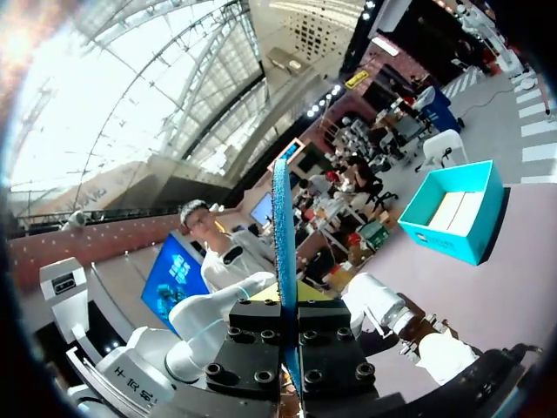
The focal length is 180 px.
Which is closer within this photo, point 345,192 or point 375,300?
point 375,300

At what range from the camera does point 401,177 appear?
3.071m

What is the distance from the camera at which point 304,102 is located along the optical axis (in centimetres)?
580.5

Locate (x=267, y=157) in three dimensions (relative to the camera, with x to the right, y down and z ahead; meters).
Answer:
(-0.920, -2.263, 7.010)

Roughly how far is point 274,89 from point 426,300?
22.335 feet

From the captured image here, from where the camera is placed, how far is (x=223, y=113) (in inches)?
199.60

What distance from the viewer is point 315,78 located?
509.0 cm

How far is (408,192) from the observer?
2.479 metres

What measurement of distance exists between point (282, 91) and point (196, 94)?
2.979 metres

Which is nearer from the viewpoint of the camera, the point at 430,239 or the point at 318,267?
the point at 430,239

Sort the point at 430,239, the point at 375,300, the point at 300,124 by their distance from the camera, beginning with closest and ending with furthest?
the point at 375,300
the point at 430,239
the point at 300,124

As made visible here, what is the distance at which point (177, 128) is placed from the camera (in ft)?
13.093

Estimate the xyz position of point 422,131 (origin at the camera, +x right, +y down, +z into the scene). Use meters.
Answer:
(2.762, -1.744, 2.822)

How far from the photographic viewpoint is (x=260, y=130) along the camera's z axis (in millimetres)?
6120

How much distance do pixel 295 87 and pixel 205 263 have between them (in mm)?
6385

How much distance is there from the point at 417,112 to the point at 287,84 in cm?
438.6

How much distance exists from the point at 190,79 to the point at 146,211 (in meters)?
3.716

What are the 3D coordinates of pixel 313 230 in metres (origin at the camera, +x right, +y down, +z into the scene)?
(0.348, 0.245, 2.769)

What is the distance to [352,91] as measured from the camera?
4870 millimetres

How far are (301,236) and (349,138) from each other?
11.120 ft

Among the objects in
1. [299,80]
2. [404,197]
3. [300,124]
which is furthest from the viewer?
[300,124]

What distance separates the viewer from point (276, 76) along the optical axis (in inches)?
199.53

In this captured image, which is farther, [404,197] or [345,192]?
[345,192]
